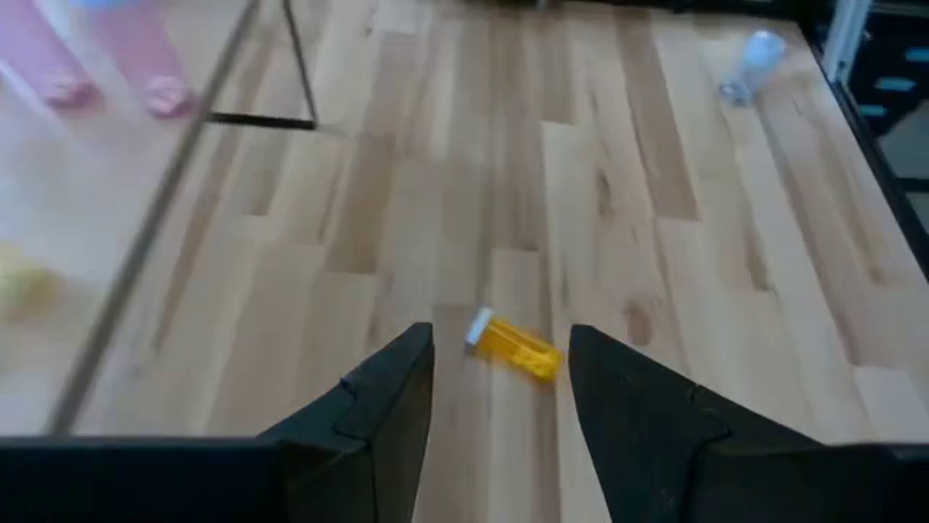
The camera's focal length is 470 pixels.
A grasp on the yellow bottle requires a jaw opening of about 0.025 metres.
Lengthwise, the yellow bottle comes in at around 0.068 metres.
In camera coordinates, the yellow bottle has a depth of 0.319 metres.
